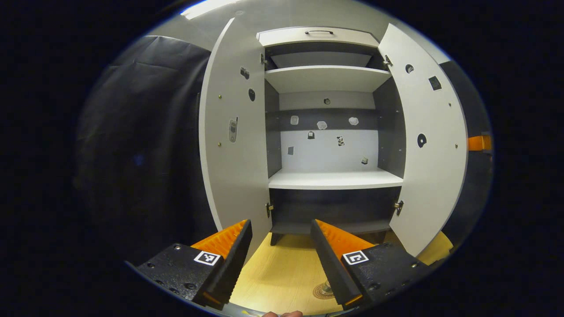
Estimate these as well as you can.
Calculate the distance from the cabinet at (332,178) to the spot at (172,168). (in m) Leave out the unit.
0.75
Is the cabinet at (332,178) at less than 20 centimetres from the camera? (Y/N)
N.
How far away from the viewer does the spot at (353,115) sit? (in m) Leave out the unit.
0.59
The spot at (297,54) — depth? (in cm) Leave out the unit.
46
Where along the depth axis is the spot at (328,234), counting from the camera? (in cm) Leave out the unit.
11
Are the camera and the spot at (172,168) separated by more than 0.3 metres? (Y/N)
Y.
